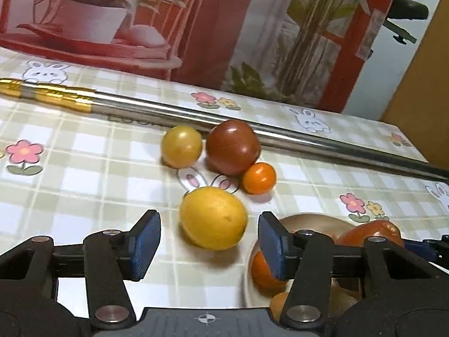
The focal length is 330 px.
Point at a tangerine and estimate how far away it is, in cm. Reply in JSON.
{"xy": [259, 178], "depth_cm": 33.3}
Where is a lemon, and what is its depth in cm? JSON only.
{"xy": [214, 218], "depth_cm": 24.7}
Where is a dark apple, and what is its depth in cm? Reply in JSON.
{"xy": [233, 146], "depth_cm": 33.5}
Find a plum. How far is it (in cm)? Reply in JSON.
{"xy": [181, 146], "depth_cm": 32.7}
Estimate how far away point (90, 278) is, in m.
0.07
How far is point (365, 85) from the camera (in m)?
1.09
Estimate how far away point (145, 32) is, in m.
0.63
